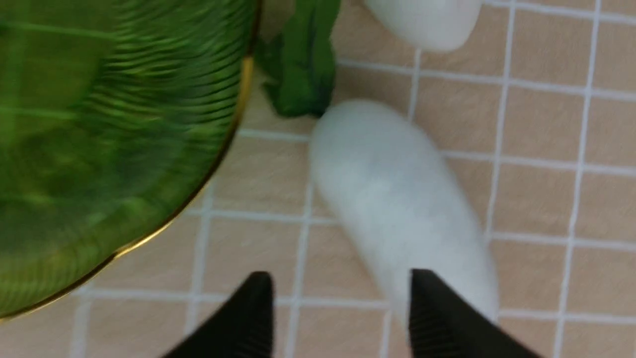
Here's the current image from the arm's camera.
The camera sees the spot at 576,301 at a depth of 10.2 centimeters.
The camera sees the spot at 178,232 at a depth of 22.9 centimeters.
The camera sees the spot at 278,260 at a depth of 23.4 centimeters.
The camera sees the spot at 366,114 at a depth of 21.9 centimeters.
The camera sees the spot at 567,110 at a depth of 25.7 centimeters.
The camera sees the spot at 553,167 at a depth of 25.5 centimeters.
